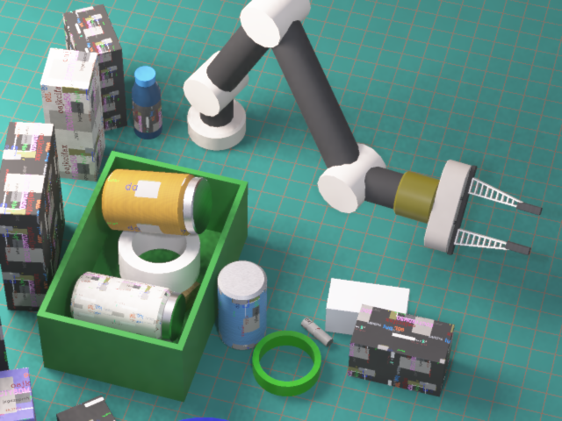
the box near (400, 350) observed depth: 8 feet
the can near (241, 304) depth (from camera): 8 feet
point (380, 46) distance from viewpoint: 10 feet
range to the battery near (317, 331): 8 feet
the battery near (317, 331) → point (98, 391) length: 1 foot
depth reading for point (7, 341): 8 feet
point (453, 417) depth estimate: 8 feet
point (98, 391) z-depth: 8 feet
